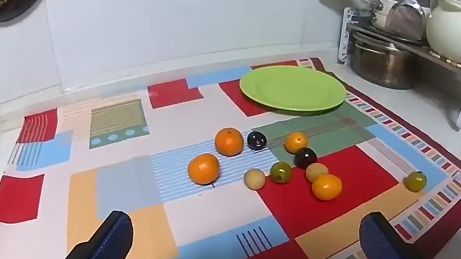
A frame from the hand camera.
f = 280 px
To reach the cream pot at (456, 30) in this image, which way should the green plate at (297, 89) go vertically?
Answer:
Up
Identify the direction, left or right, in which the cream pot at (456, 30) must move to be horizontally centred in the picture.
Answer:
Left
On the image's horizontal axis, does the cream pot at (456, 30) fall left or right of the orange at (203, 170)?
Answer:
Right
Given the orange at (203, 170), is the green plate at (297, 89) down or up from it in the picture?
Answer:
Up
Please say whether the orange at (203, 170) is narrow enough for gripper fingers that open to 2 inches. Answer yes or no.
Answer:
Yes
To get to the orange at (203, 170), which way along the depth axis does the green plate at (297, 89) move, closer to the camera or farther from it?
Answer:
Closer
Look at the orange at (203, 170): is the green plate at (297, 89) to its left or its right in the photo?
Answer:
Right
